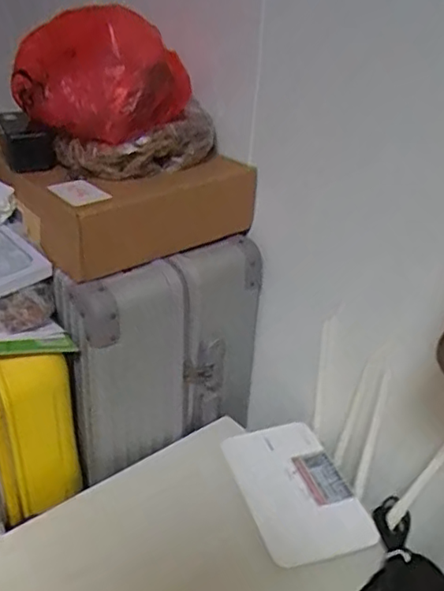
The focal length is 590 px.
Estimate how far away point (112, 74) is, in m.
0.651
